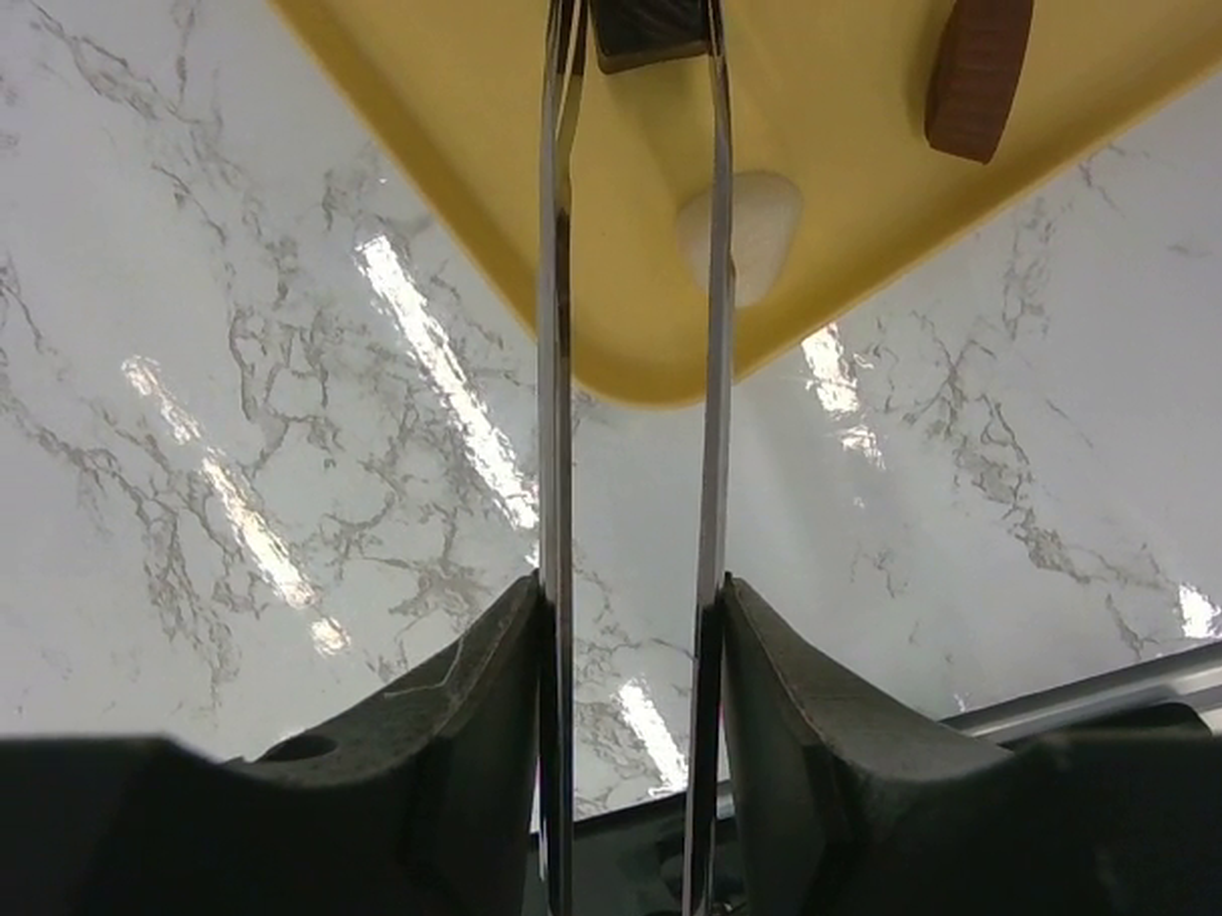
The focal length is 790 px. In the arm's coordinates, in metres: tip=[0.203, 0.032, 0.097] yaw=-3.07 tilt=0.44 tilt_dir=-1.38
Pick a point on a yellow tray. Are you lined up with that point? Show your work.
Yellow tray: pixel (830, 75)
Going straight down, the gripper lands at: (649, 427)
Error right in the picture: about 0.044 m
Error up in the picture: about 0.091 m
Picture right, in the arm's axes = (cos(yaw), sin(yaw)) = (cos(-3.07), sin(-3.07)) = (-0.997, -0.072)
Picture up, in the arm's axes = (-sin(yaw), cos(yaw)) = (0.072, -0.997)
Move = error right * picture right + error up * picture up = 0.044 * (-0.997, -0.072) + 0.091 * (0.072, -0.997) = (-0.037, -0.094) m
Target = tip + move = (0.203, 0.032) + (-0.037, -0.094) = (0.166, -0.062) m
Distance to move = sqrt((-0.037)^2 + (-0.094)^2) = 0.101 m
Lined up (within 0.02 m)? 0.101 >= 0.02, so no
